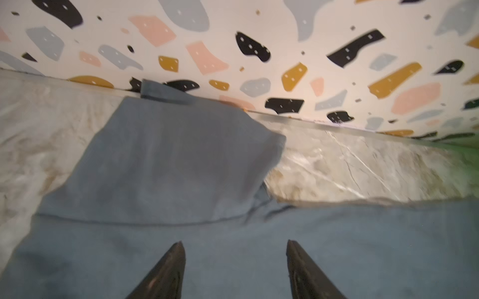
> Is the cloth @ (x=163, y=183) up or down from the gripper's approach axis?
down
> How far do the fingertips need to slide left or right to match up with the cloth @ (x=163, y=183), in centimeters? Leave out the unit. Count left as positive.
+7.8
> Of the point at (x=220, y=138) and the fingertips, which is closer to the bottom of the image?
the fingertips
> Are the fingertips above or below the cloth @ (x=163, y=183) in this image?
below
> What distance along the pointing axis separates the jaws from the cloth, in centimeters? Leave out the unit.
9.1
